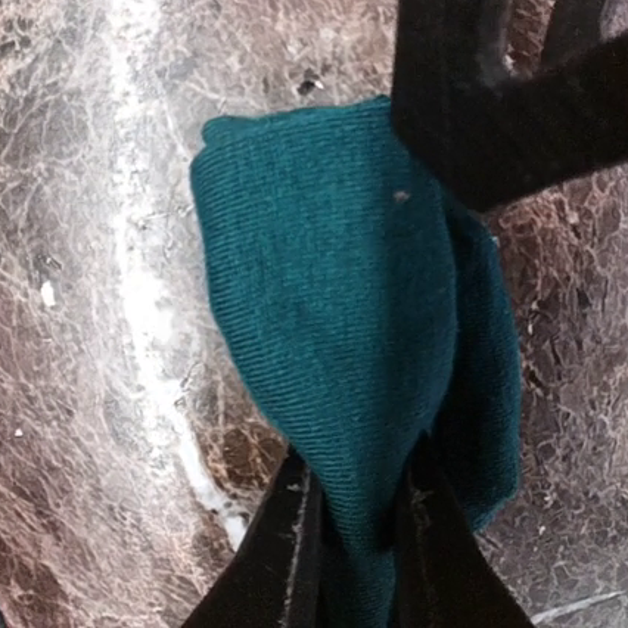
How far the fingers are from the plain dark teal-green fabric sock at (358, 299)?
3.1 cm.
